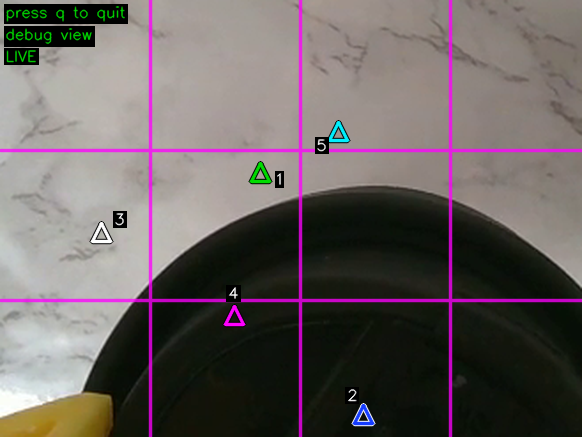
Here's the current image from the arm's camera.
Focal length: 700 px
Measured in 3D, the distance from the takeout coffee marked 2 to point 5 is 13.8 cm.
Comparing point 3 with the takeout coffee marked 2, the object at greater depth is point 3.
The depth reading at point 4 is 8.2 cm.
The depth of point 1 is 21.4 cm.
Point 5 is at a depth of 21.2 cm.
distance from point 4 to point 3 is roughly 14.6 cm
